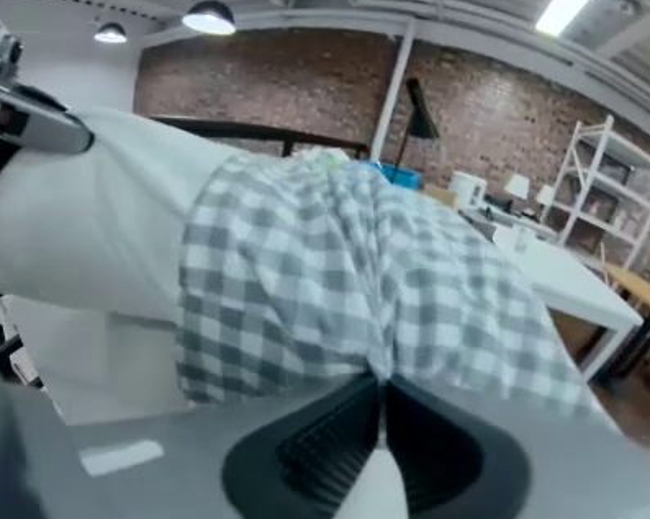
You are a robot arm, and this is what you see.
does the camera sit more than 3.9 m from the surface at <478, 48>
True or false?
false
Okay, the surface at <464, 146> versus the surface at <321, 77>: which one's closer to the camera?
the surface at <464, 146>
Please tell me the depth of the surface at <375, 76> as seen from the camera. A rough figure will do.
2.5 m
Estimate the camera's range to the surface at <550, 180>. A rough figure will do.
1.9 m
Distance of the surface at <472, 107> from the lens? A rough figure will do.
2.1 m
